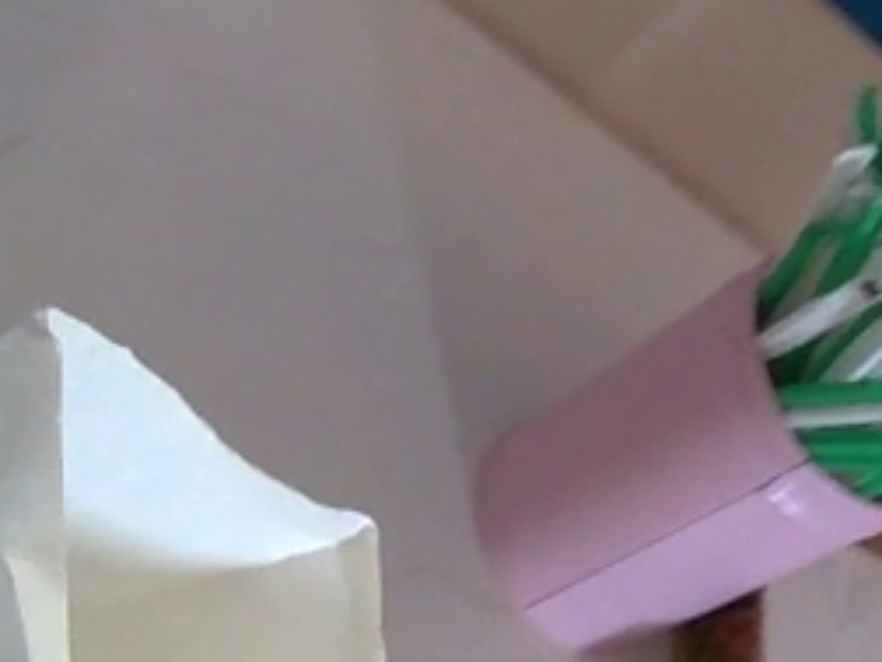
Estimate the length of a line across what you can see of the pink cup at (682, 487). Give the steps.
Real size ≈ 9.8 cm
Opposite edges: (603, 371), (753, 591)
Size in pixels = sqrt((753 - 603)^2 + (591 - 371)^2) = 266 px
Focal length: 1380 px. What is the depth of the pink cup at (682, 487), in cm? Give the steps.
Depth = focal length * real size / size in pixels = 1380 * 9.8 / 266 = 50.8 cm
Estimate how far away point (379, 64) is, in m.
0.62
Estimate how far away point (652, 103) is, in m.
0.70
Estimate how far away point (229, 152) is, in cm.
54.4
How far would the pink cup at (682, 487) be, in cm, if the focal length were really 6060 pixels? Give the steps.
Depth = focal length * real size / size in pixels = 6060 * 9.8 / 266 = 223.3 cm
